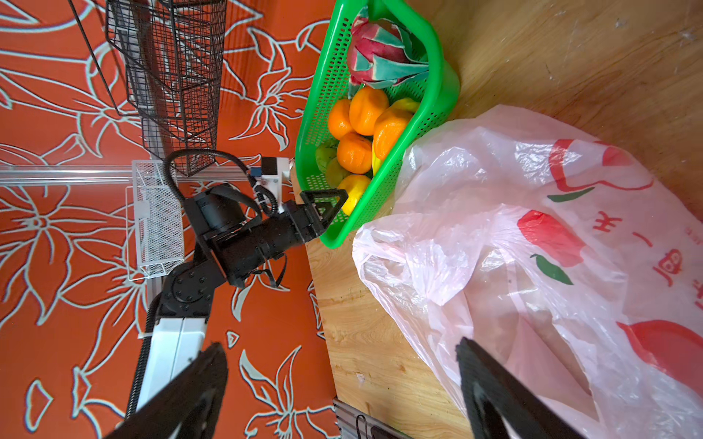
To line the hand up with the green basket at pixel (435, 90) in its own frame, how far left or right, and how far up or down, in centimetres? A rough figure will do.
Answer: The gripper should go 10 centimetres to the right and 8 centimetres up.
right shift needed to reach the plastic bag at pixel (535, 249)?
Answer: yes
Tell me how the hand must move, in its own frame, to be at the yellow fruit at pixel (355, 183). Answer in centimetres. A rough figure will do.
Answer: Measured from the fingertips in the gripper frame, the yellow fruit at pixel (355, 183) lies 3 centimetres to the right, 7 centimetres down and 37 centimetres forward.
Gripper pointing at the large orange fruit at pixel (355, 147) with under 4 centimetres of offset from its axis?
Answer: yes
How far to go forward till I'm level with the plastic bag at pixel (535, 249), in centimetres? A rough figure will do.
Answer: Roughly 10 centimetres ahead of the tips.
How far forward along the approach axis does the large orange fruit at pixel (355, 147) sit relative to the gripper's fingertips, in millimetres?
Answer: Still 379 millimetres.
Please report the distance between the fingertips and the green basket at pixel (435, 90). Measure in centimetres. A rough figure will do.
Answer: Something like 26 centimetres.
